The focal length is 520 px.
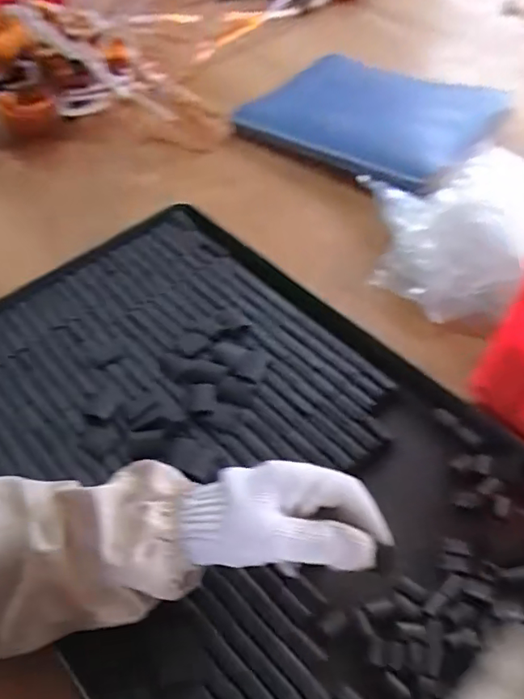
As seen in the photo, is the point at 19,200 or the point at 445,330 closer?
the point at 445,330

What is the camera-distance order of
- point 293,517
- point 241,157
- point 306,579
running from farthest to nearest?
point 241,157 → point 306,579 → point 293,517

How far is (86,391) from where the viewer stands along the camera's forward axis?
0.500 m

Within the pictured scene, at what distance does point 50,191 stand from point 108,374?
34.5cm

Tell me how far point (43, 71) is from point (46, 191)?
21.5 cm

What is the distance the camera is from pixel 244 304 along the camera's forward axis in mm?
578

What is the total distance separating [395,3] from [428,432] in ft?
3.190

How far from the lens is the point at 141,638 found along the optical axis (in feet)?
1.098

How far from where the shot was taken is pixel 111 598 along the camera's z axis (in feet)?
1.027

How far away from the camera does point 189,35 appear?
1.008m

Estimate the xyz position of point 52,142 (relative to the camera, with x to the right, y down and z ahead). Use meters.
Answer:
(-0.307, -0.283, 0.827)

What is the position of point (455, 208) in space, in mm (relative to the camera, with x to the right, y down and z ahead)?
(205, -138, 616)

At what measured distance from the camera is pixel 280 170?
29.60 inches

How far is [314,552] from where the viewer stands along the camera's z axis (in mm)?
301

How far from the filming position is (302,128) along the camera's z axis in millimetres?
817

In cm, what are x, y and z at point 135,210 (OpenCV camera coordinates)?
(-16.3, -16.4, 71.3)

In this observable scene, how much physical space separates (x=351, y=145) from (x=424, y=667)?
69.5 cm

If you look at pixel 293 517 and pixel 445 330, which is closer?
pixel 293 517

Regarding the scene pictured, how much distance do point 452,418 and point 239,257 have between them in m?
0.297

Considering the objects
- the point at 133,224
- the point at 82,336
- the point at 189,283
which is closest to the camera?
the point at 82,336

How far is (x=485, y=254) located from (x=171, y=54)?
67.1cm

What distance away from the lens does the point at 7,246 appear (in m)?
0.679

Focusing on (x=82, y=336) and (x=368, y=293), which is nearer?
(x=82, y=336)
